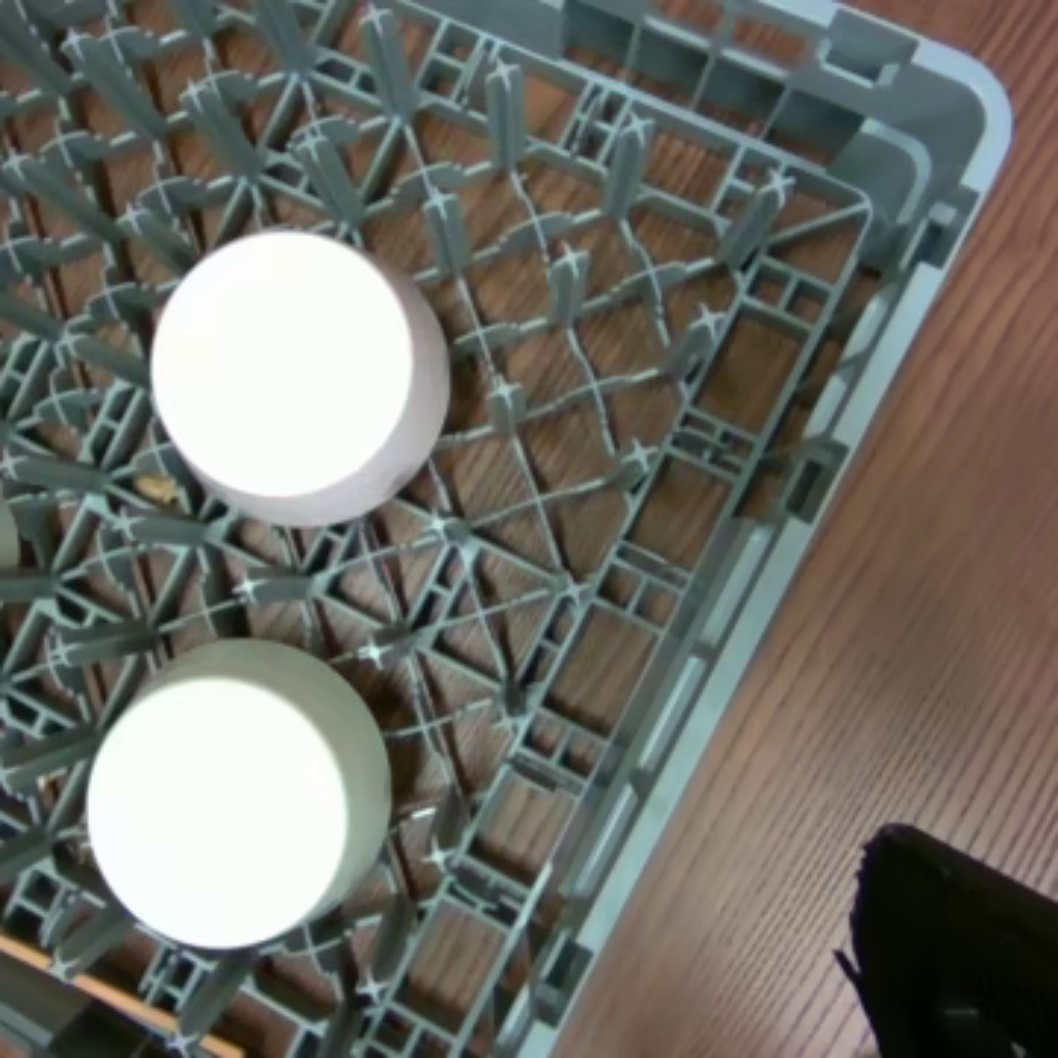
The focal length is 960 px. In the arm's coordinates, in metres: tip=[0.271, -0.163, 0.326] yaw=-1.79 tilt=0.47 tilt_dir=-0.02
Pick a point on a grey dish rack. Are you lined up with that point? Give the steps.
Grey dish rack: pixel (671, 186)
Going straight down, the gripper lands at: (475, 625)
Error right in the picture ≈ 0.087 m
Error up in the picture ≈ 0.194 m
Picture right, in the arm's axes = (cos(yaw), sin(yaw)) = (cos(-1.79), sin(-1.79)) = (-0.217, -0.976)
Picture up, in the arm's axes = (-sin(yaw), cos(yaw)) = (0.976, -0.217)
Move = error right × picture right + error up × picture up = 0.087 × (-0.217, -0.976) + 0.194 × (0.976, -0.217) = (0.170, -0.127) m
New position = tip + move = (0.271, -0.163) + (0.170, -0.127) = (0.441, -0.290) m
Length of the move = √(0.170² + (-0.127)²) = 0.212 m
Lined up (within 0.02 m)? 0.212 ≥ 0.02, so no
